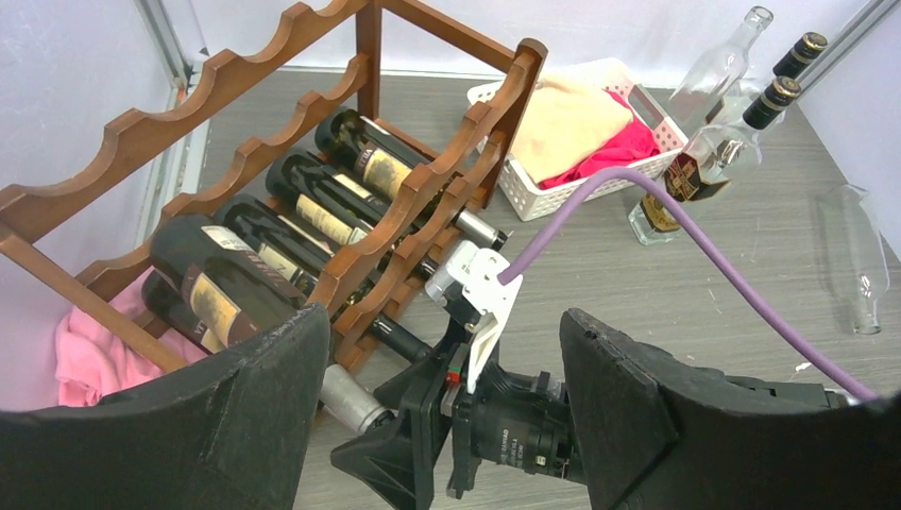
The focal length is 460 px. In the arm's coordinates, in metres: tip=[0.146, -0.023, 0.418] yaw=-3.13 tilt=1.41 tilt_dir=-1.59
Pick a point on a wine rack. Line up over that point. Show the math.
Wine rack: at (38, 207)
Spot straight below the gripper: (393, 463)
Offset right in the picture ≈ -0.261 m
Offset up in the picture ≈ 0.129 m
Picture right, in the arm's axes = (cos(yaw), sin(yaw)) = (cos(-3.13), sin(-3.13)) = (-1.000, -0.012)
Picture up, in the arm's axes = (-sin(yaw), cos(yaw)) = (0.012, -1.000)
Move = offset right * picture right + offset up * picture up = -0.261 * (-1.000, -0.012) + 0.129 * (0.012, -1.000) = (0.263, -0.126) m
Target = tip + move = (0.146, -0.023) + (0.263, -0.126) = (0.409, -0.149) m
Distance to move = sqrt(0.263^2 + (-0.126)^2) = 0.292 m
Already lined up (within 0.02 m)? 0.292 >= 0.02, so no
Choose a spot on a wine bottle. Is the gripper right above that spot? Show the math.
Wine bottle: at (283, 244)
Spot straight below the gripper: (393, 463)
Offset right in the picture ≈ -0.138 m
Offset up in the picture ≈ 0.212 m
Picture right, in the arm's axes = (cos(yaw), sin(yaw)) = (cos(-3.13), sin(-3.13)) = (-1.000, -0.012)
Picture up, in the arm's axes = (-sin(yaw), cos(yaw)) = (0.012, -1.000)
Move = offset right * picture right + offset up * picture up = -0.138 * (-1.000, -0.012) + 0.212 * (0.012, -1.000) = (0.141, -0.210) m
Target = tip + move = (0.146, -0.023) + (0.141, -0.210) = (0.287, -0.233) m
Distance to move = sqrt(0.141^2 + (-0.210)^2) = 0.253 m
Lined up (within 0.02 m)? 0.253 >= 0.02, so no
